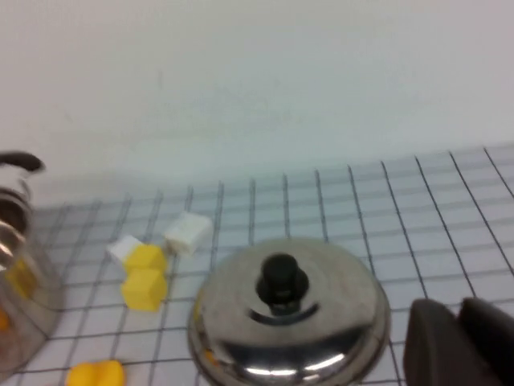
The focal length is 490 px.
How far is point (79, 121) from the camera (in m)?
0.704
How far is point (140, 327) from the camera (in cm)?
55.3
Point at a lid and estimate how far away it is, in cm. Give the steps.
Position in the image: (291, 311)
Endpoints: (191, 312), (389, 311)
Apparent size = sqrt((389 - 191)**2 + (312 - 311)**2) = 198 px
Physical size ~ 21.0 cm
Depth = focal length * physical size / apparent size = 490 * 21.0 / 198 = 52.0 cm
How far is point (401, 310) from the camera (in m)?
0.515
